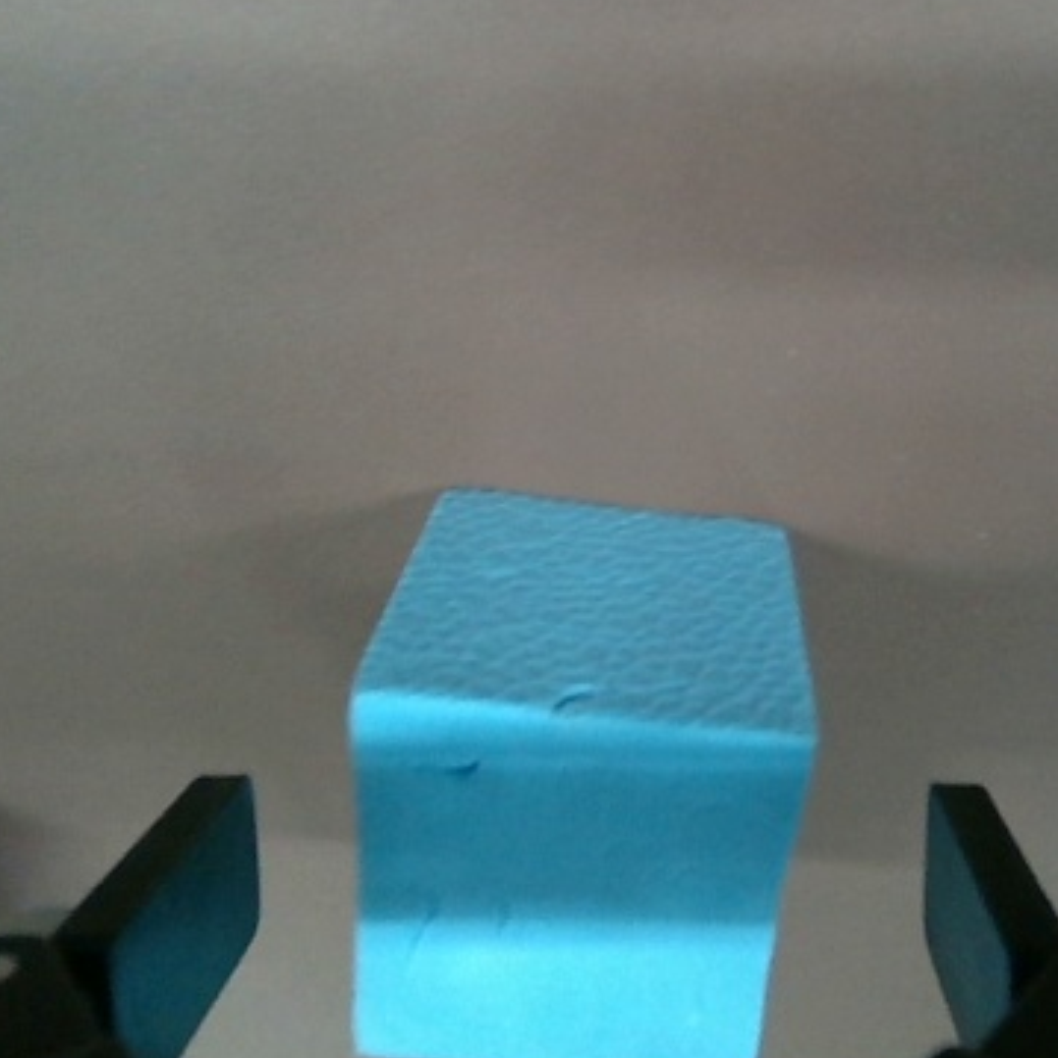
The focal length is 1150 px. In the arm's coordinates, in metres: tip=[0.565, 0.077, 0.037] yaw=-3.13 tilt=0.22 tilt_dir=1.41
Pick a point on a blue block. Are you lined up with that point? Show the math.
Blue block: at (582, 714)
Spot straight below the gripper: (601, 808)
Offset right in the image: about -0.001 m
Offset up in the image: about 0.025 m
Image right, in the arm's axes = (cos(yaw), sin(yaw)) = (cos(-3.13), sin(-3.13)) = (-1.000, -0.012)
Image up, in the arm's axes = (-sin(yaw), cos(yaw)) = (0.012, -1.000)
Move = offset right * image right + offset up * image up = -0.001 * (-1.000, -0.012) + 0.025 * (0.012, -1.000) = (0.001, -0.025) m
Target = tip + move = (0.565, 0.077) + (0.001, -0.025) = (0.566, 0.052) m
Length of the move = sqrt(0.001^2 + (-0.025)^2) = 0.025 m
Lined up (within 0.02 m)? 0.025 >= 0.02, so no
